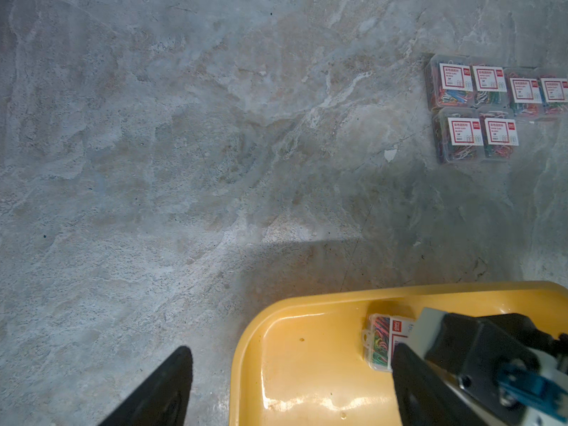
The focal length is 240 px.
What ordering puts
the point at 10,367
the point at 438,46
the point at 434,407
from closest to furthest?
the point at 434,407 < the point at 10,367 < the point at 438,46

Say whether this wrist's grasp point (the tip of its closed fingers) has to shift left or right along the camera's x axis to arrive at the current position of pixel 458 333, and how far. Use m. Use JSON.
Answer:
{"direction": "right", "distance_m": 0.079}

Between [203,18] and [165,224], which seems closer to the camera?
[165,224]

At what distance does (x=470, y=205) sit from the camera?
0.31 m

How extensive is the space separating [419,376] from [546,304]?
28.2cm

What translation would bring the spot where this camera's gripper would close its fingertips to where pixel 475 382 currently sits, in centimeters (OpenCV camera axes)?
(7.9, 1.6, 0.4)

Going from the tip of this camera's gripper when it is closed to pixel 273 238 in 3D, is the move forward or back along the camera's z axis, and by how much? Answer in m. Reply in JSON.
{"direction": "forward", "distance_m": 0.173}

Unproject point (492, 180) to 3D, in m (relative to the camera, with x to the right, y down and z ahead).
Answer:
(0.286, -0.041, 0.317)

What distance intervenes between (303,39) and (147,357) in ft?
1.27

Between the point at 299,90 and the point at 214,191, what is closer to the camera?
the point at 214,191

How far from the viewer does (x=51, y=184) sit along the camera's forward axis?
0.819ft

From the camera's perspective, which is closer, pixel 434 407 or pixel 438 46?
pixel 434 407

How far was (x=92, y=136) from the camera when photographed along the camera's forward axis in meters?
0.26

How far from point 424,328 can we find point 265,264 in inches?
6.52

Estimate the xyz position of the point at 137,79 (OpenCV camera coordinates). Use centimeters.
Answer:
(-16.6, -14.2, 28.0)

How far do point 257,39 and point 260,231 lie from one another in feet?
0.76

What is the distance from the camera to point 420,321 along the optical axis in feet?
0.43

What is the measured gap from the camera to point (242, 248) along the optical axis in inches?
10.29

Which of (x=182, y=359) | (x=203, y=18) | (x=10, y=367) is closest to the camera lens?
(x=182, y=359)

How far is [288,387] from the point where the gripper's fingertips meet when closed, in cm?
18.0

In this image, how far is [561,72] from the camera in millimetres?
365

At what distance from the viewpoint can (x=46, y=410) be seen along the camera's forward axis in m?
0.21

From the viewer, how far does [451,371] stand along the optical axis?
102 mm

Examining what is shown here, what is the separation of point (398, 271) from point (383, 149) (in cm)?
14.4

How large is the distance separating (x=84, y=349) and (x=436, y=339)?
292 millimetres

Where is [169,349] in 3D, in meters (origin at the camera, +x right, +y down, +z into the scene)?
(-0.112, 0.126, 0.235)

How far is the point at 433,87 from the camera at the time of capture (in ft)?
1.04
